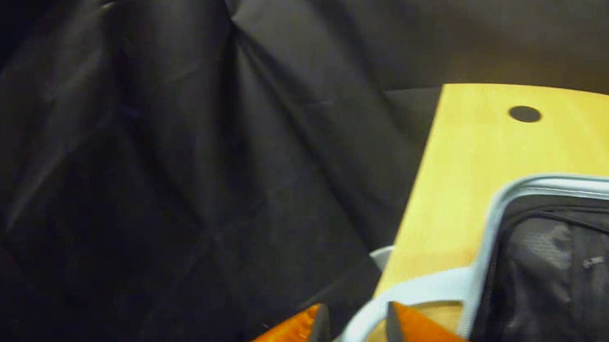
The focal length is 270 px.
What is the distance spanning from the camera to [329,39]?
371 mm

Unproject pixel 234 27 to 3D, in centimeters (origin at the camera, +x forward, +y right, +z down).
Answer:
(42.9, -14.8, -31.4)

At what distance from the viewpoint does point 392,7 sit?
11.04 inches

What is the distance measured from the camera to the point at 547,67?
212mm

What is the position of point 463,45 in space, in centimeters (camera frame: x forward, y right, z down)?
(27.0, 19.7, -20.1)

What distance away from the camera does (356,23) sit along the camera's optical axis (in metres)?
0.327

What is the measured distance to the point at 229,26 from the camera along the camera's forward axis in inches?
16.99

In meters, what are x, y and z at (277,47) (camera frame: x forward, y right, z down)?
(0.428, -0.058, -0.252)

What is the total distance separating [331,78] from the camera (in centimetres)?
43.0

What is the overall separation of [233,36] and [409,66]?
0.335 metres

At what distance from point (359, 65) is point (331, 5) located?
122mm

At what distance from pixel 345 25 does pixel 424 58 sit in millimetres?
130

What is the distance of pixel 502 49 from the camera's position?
240 mm

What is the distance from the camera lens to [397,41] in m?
0.319

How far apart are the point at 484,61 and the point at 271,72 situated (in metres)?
0.370

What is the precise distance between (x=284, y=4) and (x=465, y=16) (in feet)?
0.891

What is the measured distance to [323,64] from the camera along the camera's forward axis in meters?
0.414
